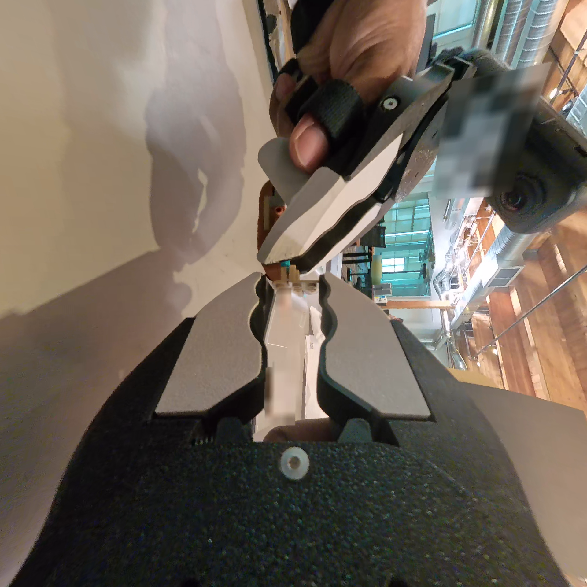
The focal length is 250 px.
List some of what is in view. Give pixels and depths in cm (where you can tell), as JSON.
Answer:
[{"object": "tan brick", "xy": [297, 286]}, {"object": "assembly", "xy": [269, 269], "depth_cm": 13.4}]

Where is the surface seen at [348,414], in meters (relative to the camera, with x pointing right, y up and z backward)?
(0.015, -0.034, -0.069)

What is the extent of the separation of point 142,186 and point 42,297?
0.261 feet

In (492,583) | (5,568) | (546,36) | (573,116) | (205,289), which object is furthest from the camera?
(546,36)

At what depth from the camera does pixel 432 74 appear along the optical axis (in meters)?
0.11

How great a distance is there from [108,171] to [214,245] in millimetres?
87

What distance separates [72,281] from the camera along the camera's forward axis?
0.11 meters

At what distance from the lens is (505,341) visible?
4.76 meters

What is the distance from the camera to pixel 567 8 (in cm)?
320.9

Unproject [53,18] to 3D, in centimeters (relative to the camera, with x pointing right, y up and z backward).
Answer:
(-10.4, 12.0, -10.7)

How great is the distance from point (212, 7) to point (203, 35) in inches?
1.43

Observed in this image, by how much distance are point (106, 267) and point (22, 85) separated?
75 millimetres

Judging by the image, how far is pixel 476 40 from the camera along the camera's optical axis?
468.6 centimetres

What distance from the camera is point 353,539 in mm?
41

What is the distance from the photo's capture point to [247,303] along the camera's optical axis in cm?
10.2

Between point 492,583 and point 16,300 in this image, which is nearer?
point 492,583

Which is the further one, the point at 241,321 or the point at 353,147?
the point at 353,147

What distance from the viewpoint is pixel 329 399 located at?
0.07 metres
